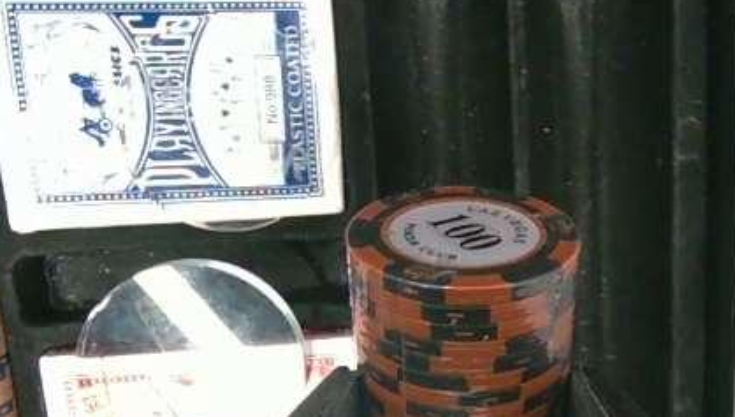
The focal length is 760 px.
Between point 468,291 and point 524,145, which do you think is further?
point 524,145

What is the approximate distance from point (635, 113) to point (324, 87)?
9.4cm

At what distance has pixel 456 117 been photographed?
232 mm

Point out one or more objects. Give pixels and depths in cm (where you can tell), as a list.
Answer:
- brown chip roll [461, 379]: 11.9 cm
- clear disc [192, 335]
- blue card deck [159, 101]: 21.9 cm

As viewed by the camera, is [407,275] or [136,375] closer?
[407,275]

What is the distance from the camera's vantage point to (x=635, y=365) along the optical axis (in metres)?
0.24

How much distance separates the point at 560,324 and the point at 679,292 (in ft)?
0.37

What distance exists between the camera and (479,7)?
0.23 meters

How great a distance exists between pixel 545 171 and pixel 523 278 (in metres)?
0.13

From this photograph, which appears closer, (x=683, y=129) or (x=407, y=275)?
(x=407, y=275)

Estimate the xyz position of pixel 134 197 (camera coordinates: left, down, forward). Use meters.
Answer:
(0.063, -0.002, 0.224)

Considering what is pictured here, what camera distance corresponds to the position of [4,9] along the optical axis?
0.22 m

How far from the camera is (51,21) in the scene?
219mm

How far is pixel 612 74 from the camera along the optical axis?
0.23m

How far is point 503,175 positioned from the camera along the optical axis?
22.8 centimetres

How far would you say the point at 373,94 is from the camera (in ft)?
0.75

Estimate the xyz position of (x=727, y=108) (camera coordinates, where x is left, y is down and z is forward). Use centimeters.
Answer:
(-10.0, -2.8, 20.3)

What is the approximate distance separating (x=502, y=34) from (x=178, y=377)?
136 mm
